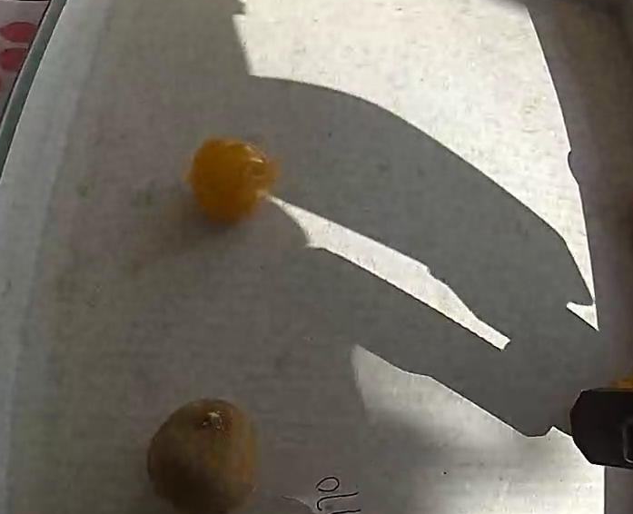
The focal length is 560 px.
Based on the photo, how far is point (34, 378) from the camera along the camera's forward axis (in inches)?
5.15

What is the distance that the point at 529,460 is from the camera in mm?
132

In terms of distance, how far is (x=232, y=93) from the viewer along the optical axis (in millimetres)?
171

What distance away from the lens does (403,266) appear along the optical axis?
0.494 ft

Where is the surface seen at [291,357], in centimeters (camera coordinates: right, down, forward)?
(-0.6, 2.5, 13.8)

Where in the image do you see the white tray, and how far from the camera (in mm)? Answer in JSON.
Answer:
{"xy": [14, 309], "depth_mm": 132}

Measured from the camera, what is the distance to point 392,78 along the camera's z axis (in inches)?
7.03

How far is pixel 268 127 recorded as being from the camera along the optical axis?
0.166m

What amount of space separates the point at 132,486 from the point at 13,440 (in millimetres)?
35

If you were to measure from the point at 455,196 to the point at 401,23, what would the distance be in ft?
0.245

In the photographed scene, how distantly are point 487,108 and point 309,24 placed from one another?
6.6 centimetres

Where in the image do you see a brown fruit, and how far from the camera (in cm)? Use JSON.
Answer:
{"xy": [202, 456], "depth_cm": 10.5}

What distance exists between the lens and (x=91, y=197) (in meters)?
0.153

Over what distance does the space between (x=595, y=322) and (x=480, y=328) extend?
0.038 metres

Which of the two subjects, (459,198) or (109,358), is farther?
(459,198)

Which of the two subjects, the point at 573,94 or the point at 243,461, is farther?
the point at 573,94

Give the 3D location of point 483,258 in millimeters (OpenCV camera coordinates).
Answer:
(47, -1, 154)

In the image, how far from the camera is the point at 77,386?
0.429 feet

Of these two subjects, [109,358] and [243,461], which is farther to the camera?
[109,358]
